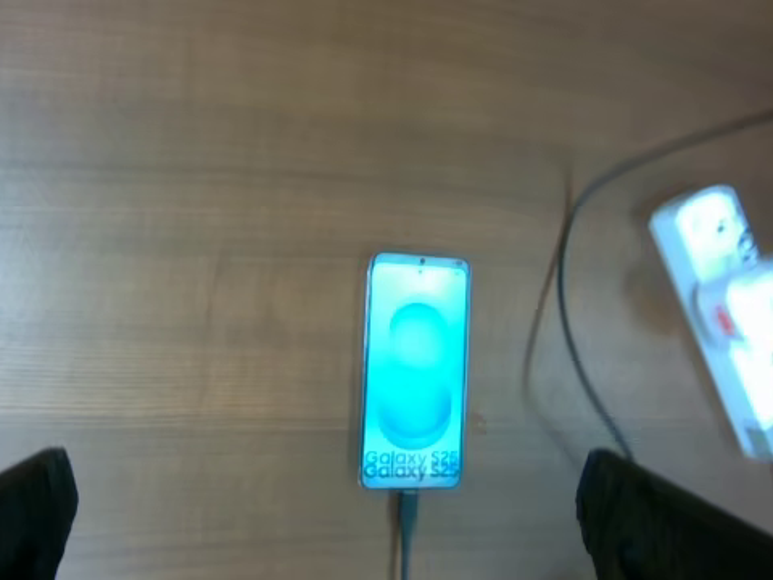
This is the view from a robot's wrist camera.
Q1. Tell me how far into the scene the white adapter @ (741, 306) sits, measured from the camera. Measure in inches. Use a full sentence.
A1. The distance from the camera to the white adapter @ (741, 306) is 13.6 in.

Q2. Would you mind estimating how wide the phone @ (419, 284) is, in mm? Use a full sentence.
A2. The phone @ (419, 284) has a width of 69 mm.

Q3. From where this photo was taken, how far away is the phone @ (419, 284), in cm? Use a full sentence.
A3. The depth of the phone @ (419, 284) is 34.4 cm.

